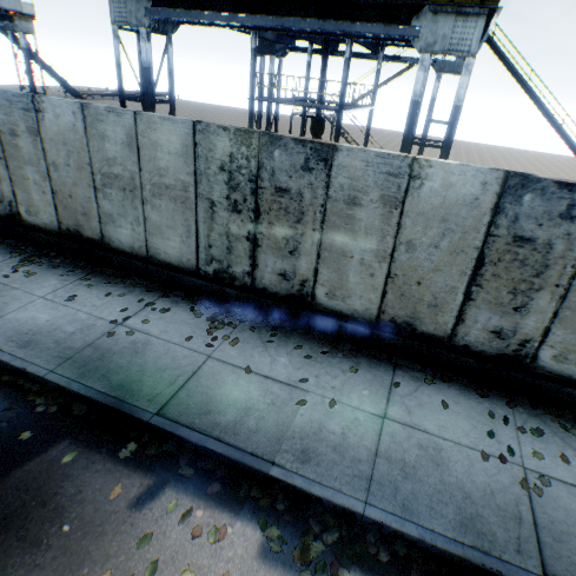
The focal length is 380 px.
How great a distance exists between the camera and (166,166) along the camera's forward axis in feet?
22.6

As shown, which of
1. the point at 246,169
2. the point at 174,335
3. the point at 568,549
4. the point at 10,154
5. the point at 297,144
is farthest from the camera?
the point at 10,154

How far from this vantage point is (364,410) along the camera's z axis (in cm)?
565

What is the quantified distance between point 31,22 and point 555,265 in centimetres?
3838

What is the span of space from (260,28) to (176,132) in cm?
677

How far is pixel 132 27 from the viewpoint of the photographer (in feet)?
36.4

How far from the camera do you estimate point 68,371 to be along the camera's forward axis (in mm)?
5860

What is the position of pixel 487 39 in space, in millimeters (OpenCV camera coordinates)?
(6577, -8203, 11850)

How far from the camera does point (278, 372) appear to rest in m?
6.20

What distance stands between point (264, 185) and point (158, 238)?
274 cm

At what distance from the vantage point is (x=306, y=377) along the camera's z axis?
20.2 feet

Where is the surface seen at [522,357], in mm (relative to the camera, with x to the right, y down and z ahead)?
(3732, 1098, 5921)

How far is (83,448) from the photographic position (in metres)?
5.01

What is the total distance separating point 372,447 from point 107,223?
6750 millimetres

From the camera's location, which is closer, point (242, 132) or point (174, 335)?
point (242, 132)

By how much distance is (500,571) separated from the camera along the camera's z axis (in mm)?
3944

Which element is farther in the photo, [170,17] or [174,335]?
[170,17]

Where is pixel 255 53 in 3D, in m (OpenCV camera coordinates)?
(-1.09, -7.88, 12.35)

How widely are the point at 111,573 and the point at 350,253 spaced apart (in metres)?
4.96

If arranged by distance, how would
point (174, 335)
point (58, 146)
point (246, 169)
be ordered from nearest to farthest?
point (246, 169)
point (174, 335)
point (58, 146)

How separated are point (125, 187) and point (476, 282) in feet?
21.7

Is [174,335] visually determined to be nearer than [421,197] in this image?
No

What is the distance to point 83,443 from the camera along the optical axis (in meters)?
5.07
